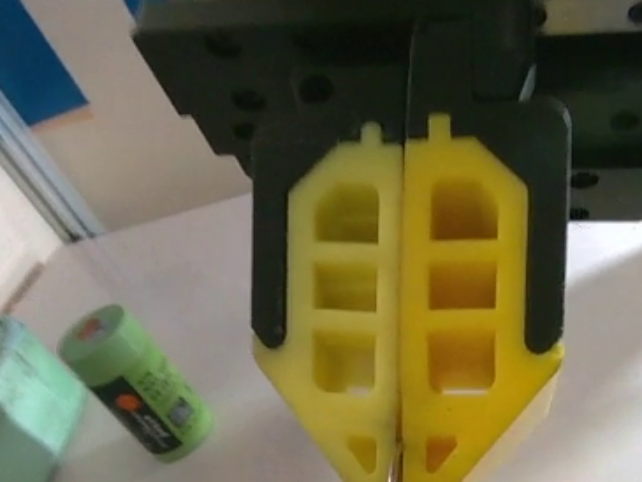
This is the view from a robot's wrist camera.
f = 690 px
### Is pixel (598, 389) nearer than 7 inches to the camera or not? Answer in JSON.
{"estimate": false}

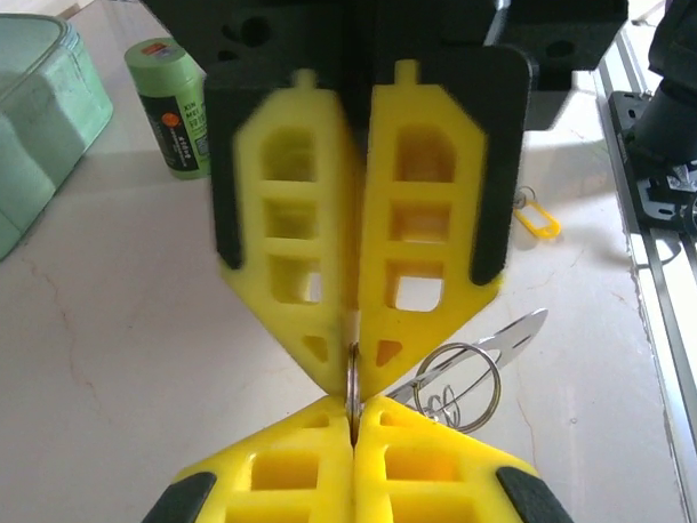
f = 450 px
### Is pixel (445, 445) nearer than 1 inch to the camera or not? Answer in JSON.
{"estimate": false}

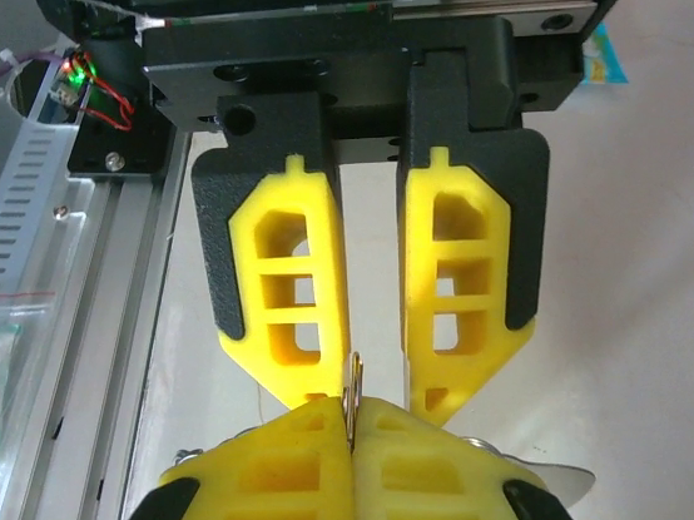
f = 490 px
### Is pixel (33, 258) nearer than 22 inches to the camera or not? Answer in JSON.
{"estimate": true}

